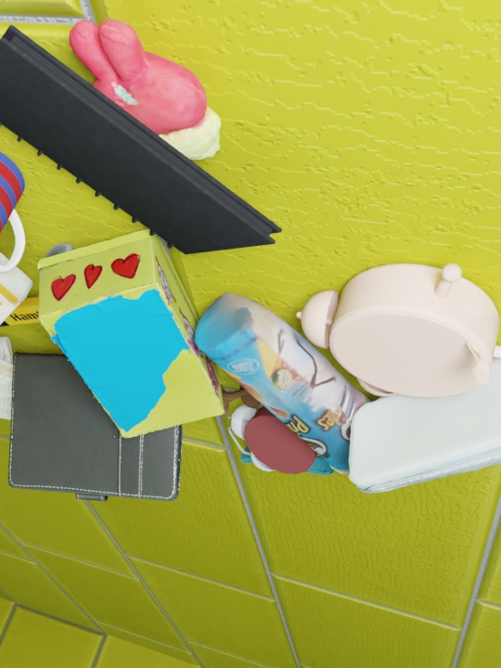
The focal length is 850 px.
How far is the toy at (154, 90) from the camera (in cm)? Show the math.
Opposite edges: (71, 29), (219, 141)
True size ≈ 13.0 cm
Apparent size = √((219 - 71)² + (141 - 29)²) = 186 px
Depth = focal length × true size / apparent size = 850 × 13.0 / 186 = 59.4 cm
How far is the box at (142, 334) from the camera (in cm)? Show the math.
Opposite edges: (95, 243), (154, 431)
True size ≈ 19.3 cm
Apparent size = √((154 - 95)² + (431 - 243)²) = 197 px
Depth = focal length × true size / apparent size = 850 × 19.3 / 197 = 83.3 cm
